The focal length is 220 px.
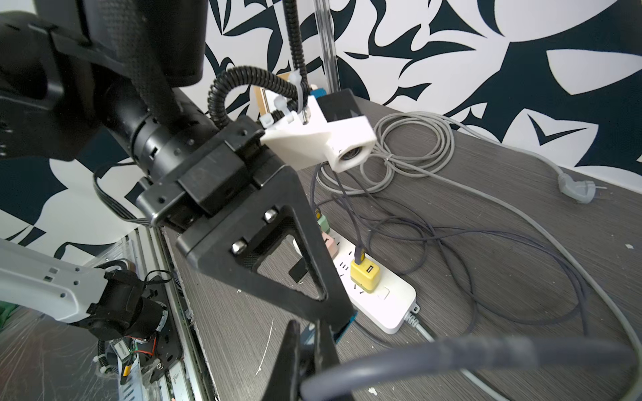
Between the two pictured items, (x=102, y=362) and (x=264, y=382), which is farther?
(x=102, y=362)

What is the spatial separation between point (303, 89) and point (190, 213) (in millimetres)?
101

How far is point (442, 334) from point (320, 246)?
313 millimetres

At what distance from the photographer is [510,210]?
38.0 centimetres

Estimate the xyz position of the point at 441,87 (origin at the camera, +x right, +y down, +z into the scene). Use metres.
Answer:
(0.319, -0.259, 0.539)

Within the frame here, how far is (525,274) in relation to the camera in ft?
1.066

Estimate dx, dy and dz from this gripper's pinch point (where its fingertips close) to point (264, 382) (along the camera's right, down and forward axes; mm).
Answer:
(-68, 206, 248)

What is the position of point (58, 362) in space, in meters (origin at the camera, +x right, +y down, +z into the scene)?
(-0.509, 0.304, 0.455)

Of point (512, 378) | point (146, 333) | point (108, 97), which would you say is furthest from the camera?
point (146, 333)

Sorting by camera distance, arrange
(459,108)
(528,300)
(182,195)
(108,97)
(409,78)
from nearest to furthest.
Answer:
(182,195) < (108,97) < (528,300) < (459,108) < (409,78)

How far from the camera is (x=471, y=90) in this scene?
0.493 meters

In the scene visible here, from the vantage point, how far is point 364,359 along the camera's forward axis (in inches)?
2.02

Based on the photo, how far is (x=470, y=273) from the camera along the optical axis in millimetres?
343

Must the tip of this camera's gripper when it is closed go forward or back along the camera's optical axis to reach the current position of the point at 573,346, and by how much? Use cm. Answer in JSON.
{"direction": "back", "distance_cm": 4.5}

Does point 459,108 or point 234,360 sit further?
point 459,108

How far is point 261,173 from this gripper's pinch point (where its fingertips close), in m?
0.069

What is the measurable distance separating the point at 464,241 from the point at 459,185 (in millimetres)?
111

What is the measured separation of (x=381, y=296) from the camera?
0.334 metres

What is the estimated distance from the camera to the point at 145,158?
0.393 ft

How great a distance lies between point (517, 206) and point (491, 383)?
0.261 metres

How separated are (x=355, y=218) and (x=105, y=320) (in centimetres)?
44.1

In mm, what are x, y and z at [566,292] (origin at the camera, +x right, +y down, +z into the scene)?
(345, 113, 300)

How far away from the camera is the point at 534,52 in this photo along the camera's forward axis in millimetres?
388

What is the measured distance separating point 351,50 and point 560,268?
67.5 cm

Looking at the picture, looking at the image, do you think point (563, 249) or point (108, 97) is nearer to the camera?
point (108, 97)

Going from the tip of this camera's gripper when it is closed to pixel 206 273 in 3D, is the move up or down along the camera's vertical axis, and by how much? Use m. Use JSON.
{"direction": "up", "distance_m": 0.021}

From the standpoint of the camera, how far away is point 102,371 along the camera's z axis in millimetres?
410
